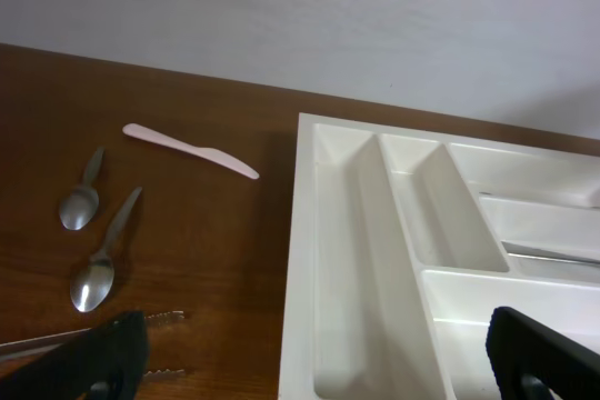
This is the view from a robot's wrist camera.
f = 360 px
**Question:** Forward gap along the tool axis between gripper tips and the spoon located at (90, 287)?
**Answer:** 0.127 m

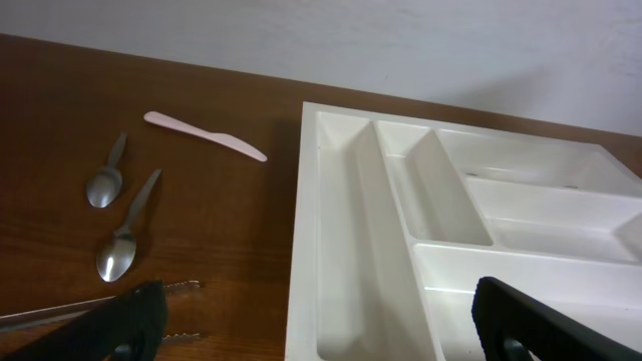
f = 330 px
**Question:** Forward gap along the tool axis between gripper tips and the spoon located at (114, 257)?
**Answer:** 0.128 m

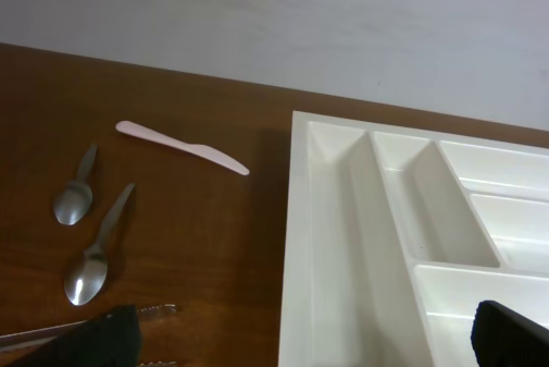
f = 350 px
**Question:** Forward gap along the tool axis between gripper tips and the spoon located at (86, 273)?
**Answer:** 0.132 m

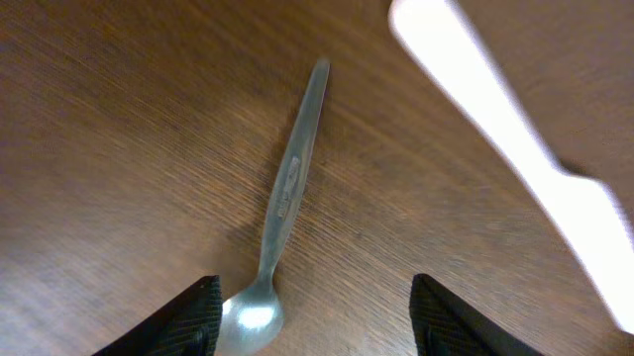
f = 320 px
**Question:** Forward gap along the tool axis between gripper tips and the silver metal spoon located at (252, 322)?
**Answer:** 0.027 m

